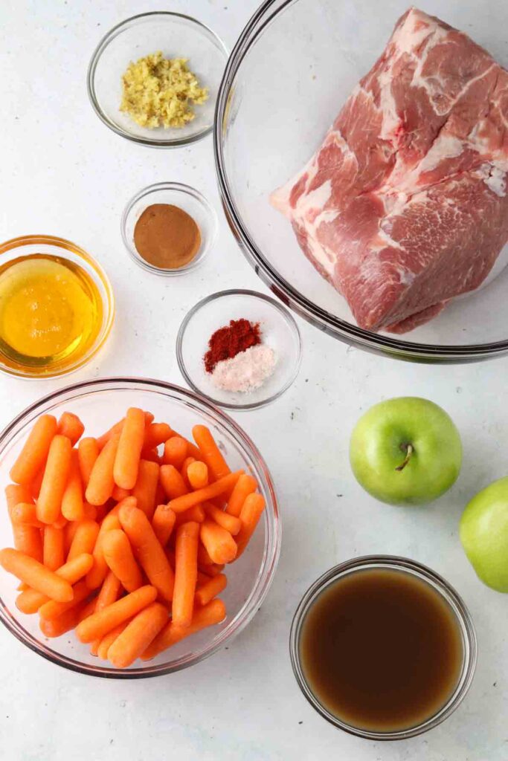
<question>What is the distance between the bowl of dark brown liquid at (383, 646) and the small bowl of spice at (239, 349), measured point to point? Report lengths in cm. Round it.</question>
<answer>22 centimetres</answer>
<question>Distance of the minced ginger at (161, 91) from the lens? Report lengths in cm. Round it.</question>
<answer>85 centimetres</answer>
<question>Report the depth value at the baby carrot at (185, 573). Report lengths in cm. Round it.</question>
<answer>73 centimetres</answer>
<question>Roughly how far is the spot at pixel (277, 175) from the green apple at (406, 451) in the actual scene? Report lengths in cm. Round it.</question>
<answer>19 centimetres</answer>
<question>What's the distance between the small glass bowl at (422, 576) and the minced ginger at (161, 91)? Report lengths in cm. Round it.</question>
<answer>38 centimetres</answer>
